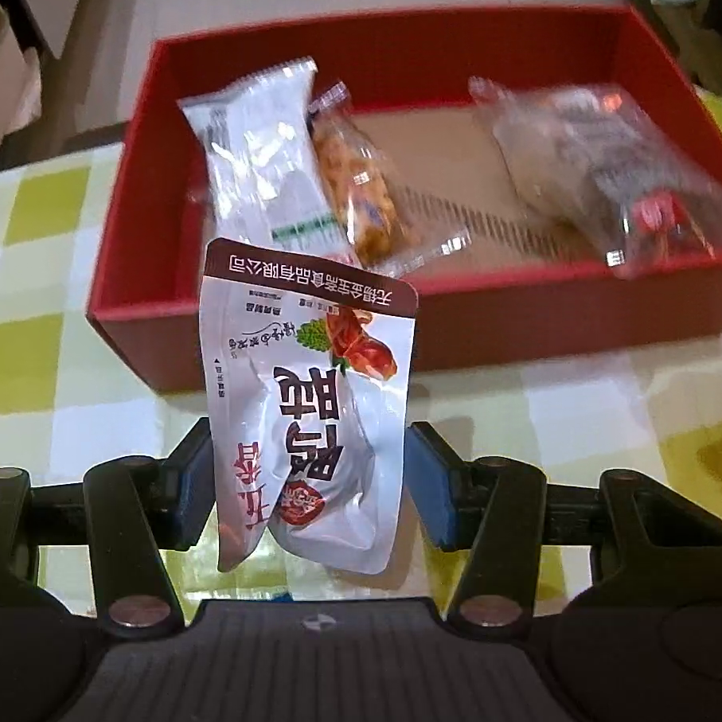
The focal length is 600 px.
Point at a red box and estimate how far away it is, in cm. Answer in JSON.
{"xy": [397, 60], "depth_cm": 32.3}
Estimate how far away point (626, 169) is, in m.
0.213
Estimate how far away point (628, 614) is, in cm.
5.4
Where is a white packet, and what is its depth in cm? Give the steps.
Location: (304, 340)
Endpoints: (287, 550), (312, 256)
Size in pixels = √((312 − 287)² + (550 − 256)²) = 295 px
Physical size ≈ 8.1 cm
Depth = focal length × physical size ÷ size in pixels = 600 × 8.1 ÷ 295 = 16.5 cm
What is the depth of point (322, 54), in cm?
31.9
